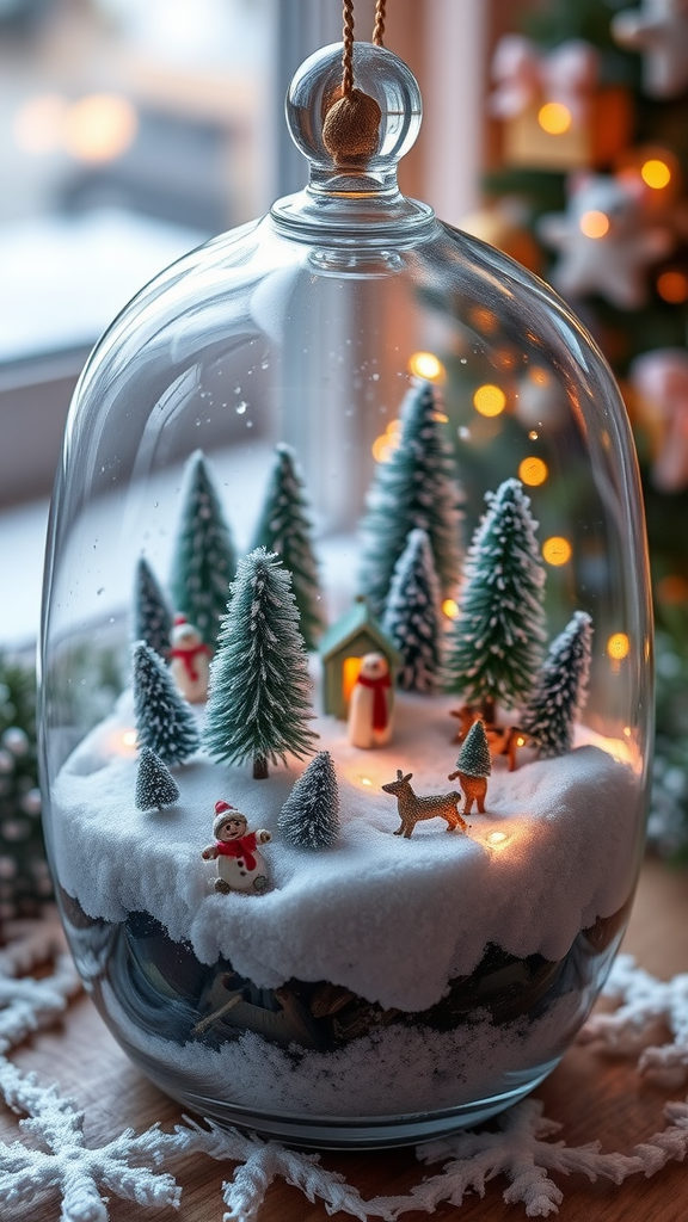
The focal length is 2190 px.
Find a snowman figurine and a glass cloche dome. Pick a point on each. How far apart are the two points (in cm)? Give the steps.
Snowman figurine: pixel (237, 853), depth ~ 55.8 cm
Glass cloche dome: pixel (342, 659), depth ~ 65.0 cm
Offset in the image plane ~ 5.5 cm
Depth offset = 65.0 - 55.8 = 9.2 cm
Straight-line distance = sqrt(offset in the image plane**2 + depth offset**2) = sqrt(5.5**2 + 9.2**2) = 10.7 cm
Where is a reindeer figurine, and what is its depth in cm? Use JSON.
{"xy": [423, 806], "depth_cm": 57.3}
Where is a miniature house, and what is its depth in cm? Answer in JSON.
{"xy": [350, 655], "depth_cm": 65.0}
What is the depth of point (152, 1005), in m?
0.582
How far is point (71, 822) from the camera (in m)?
0.592
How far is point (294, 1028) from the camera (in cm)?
55.7
